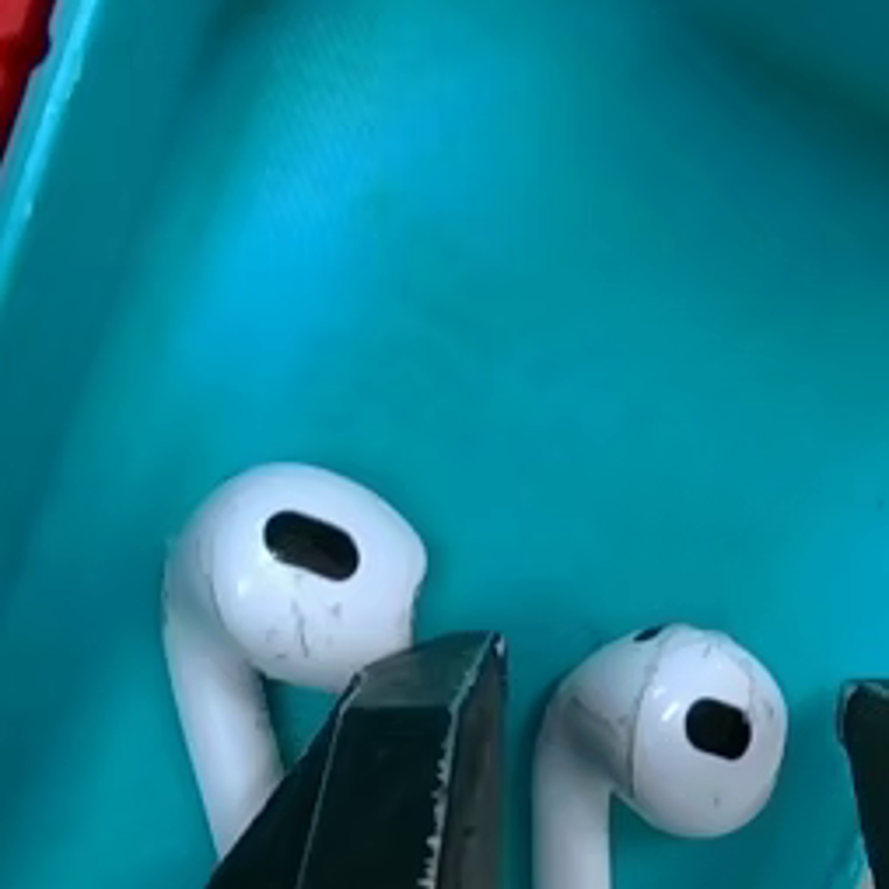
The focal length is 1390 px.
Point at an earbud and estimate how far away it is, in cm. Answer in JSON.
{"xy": [666, 719], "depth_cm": 9.9}
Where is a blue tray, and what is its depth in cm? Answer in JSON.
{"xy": [568, 166], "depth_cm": 10.1}
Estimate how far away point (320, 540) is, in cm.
9.1
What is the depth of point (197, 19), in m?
0.088
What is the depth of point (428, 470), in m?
0.105
